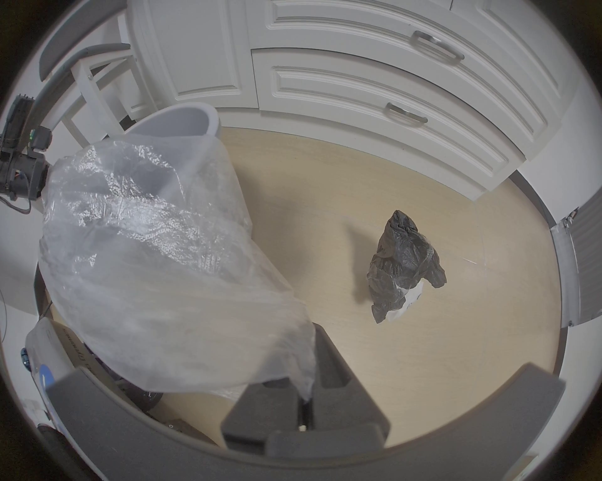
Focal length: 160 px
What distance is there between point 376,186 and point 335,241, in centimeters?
20.6cm
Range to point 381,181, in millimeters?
410mm
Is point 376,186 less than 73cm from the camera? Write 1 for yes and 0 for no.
1
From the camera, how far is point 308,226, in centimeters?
34.9cm
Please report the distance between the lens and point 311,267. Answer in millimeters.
315mm
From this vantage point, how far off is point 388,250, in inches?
7.7in
